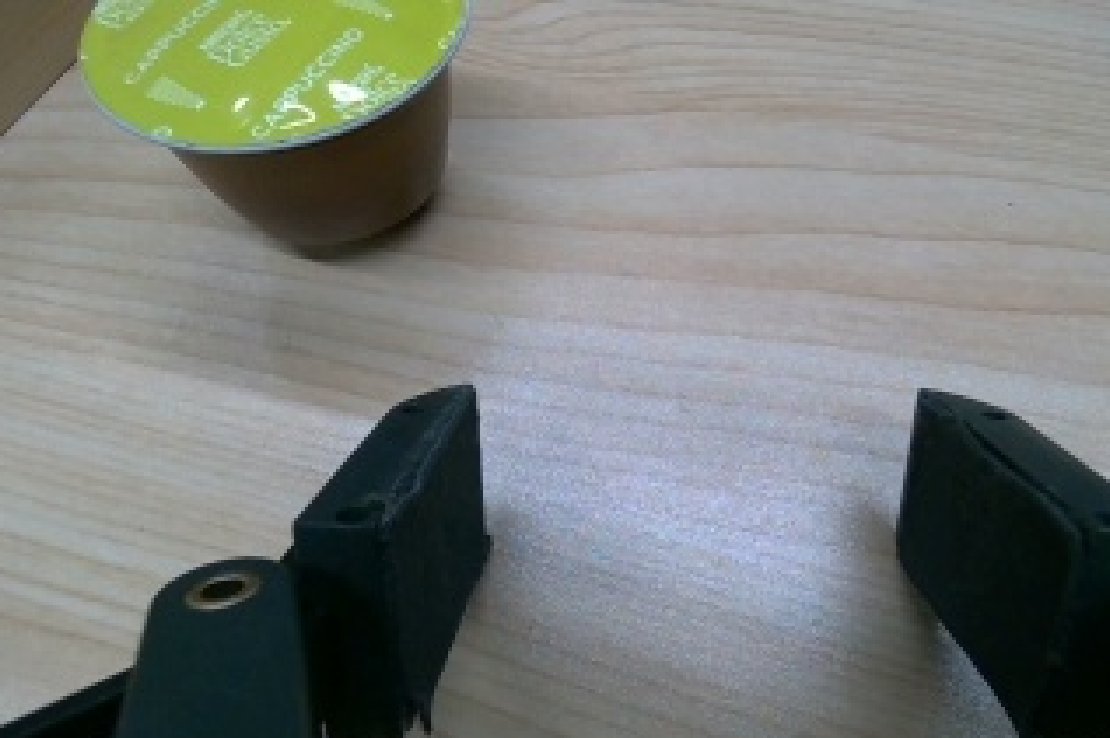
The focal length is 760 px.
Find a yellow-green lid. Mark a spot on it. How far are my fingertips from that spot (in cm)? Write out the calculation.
Where the fingertips would meet: at (692, 463), depth ≈ 11.2 cm
Yellow-green lid: at (218, 75), depth ≈ 10.0 cm
Ahead = object depth - fingertip depth = 10.0 - 11.2 = -1.2 cm
Right of the fingertips ≈ -6.3 cm
Down from the fingertips ≈ -5.2 cm
Straight-line distance = √(ahead² + right² + down²) = √((-1.2)² + (-6.3)² + (-5.2)²) = 8.3 cm
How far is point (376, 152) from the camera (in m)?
0.106
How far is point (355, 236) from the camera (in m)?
0.124
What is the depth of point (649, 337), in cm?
12.4
